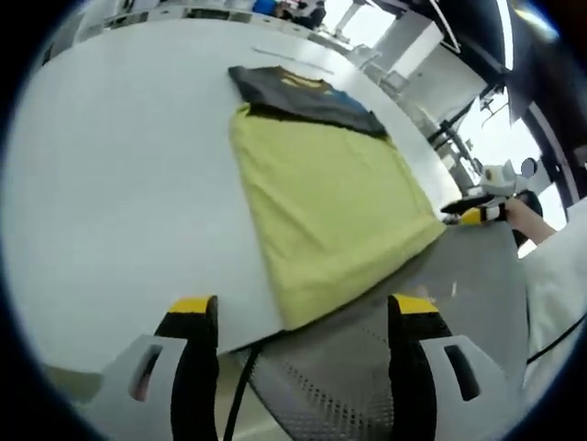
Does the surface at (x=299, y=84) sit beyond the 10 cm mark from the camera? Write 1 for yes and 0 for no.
1

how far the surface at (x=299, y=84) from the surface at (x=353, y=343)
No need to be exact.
43 cm.

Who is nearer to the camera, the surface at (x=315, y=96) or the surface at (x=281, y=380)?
The surface at (x=281, y=380).

